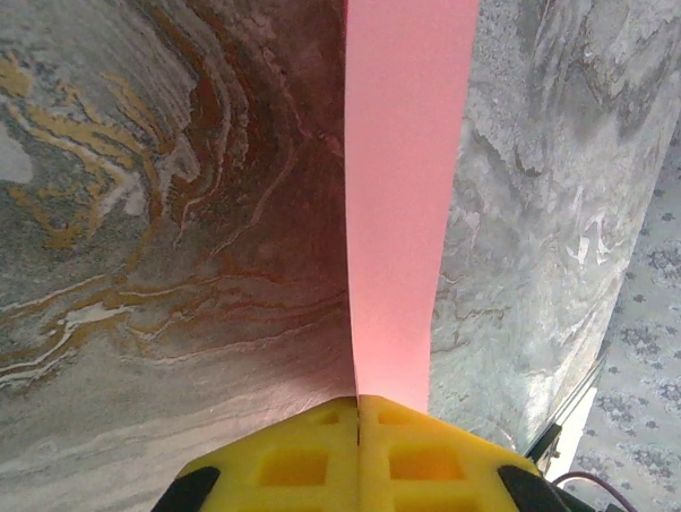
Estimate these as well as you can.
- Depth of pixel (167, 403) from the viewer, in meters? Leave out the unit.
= 0.10
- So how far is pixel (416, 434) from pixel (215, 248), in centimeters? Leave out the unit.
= 6
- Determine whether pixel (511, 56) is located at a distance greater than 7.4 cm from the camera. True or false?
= True.
